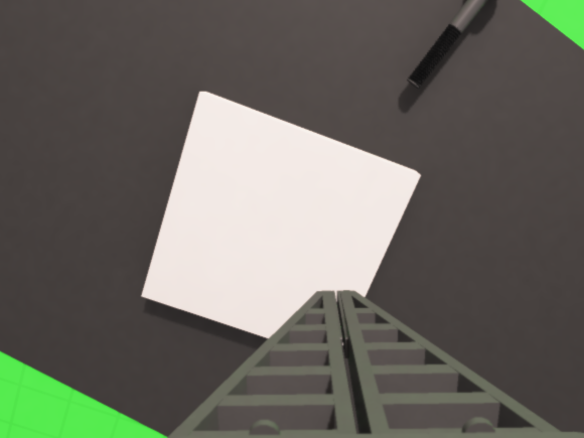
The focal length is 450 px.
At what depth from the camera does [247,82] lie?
0.174 m

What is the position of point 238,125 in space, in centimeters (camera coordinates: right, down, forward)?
(-2.0, -3.5, 16.9)

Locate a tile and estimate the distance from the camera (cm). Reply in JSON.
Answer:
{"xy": [270, 219], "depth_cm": 18.0}

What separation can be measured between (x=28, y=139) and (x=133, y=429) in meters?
0.147

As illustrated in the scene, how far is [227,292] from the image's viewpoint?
19.0 centimetres

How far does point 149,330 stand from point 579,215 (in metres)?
0.194

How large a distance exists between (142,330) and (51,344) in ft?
0.146

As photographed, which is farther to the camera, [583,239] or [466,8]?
[583,239]

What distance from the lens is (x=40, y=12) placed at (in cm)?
17.0

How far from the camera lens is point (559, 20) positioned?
0.540 ft

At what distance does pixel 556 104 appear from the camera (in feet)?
0.564

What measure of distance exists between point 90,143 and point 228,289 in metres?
0.082

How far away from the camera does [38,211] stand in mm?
193

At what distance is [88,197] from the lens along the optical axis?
0.190 meters

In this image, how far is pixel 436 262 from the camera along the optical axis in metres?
0.192

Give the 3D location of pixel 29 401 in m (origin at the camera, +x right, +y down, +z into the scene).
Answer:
(-0.130, 0.091, 0.223)
